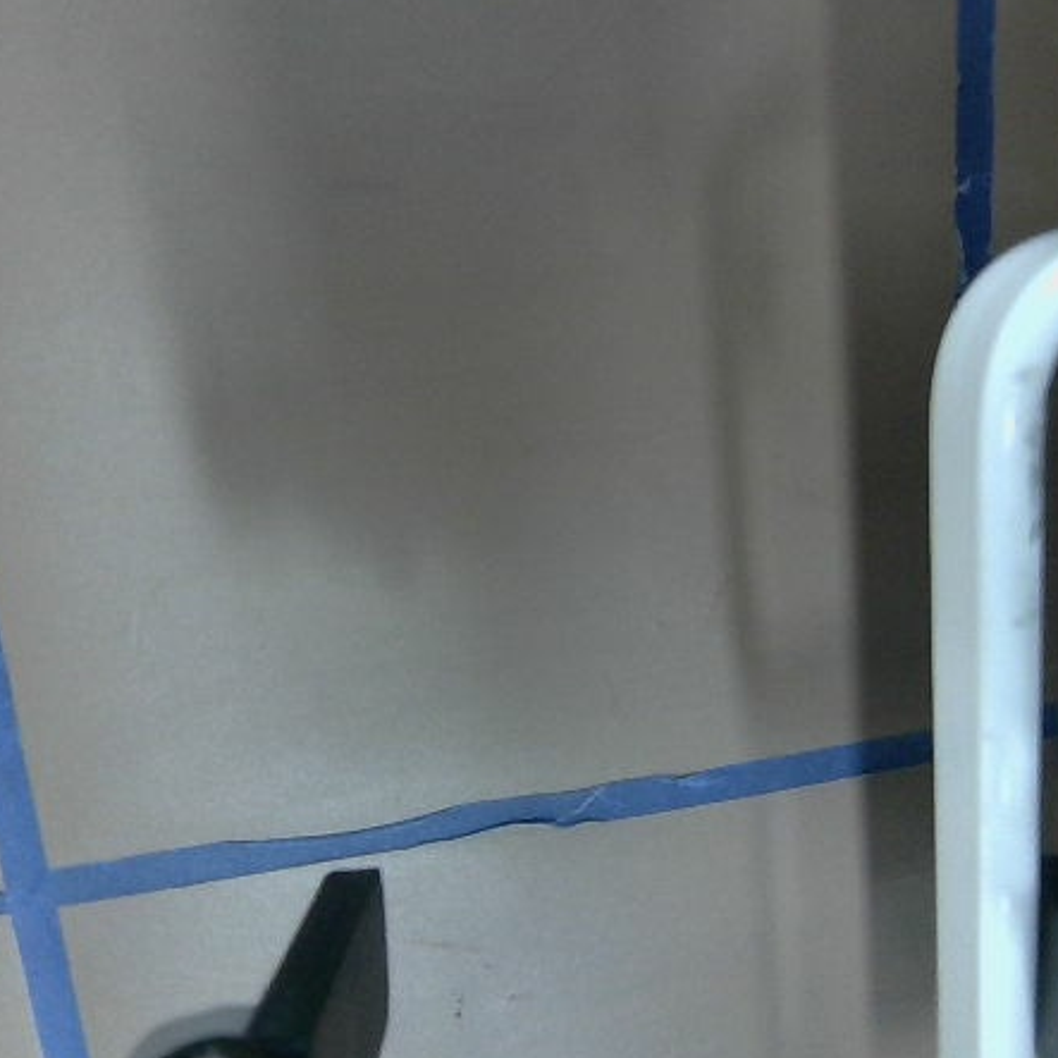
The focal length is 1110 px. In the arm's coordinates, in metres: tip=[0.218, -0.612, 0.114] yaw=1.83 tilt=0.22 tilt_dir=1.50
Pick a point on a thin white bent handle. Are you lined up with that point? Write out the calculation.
Thin white bent handle: pixel (987, 638)
Going straight down, the gripper lands at: (554, 650)
Offset right in the picture: about 0.035 m
Offset up in the picture: about 0.041 m
Picture right, in the arm's axes = (cos(yaw), sin(yaw)) = (cos(1.83), sin(1.83)) = (-0.256, 0.967)
Picture up, in the arm's axes = (-sin(yaw), cos(yaw)) = (-0.967, -0.256)
Move = offset right * picture right + offset up * picture up = 0.035 * (-0.256, 0.967) + 0.041 * (-0.967, -0.256) = (-0.049, 0.023) m
New position = tip + move = (0.218, -0.612) + (-0.049, 0.023) = (0.169, -0.589) m
Distance to move = sqrt((-0.049)^2 + 0.023^2) = 0.054 m
Lined up (within 0.02 m)? 0.054 >= 0.02, so no
